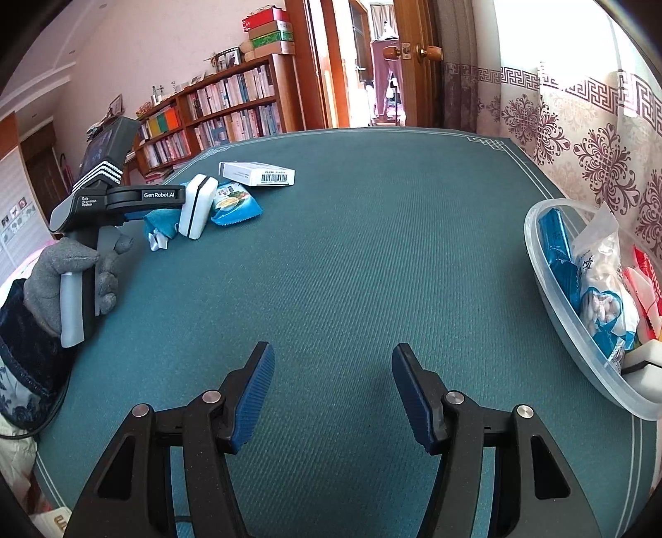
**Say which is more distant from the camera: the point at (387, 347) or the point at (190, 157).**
The point at (190, 157).

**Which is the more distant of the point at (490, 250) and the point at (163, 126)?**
The point at (163, 126).

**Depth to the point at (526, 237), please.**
13.7 cm.

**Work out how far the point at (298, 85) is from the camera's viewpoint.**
118.0 cm.

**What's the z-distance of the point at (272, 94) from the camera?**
113.2 cm.

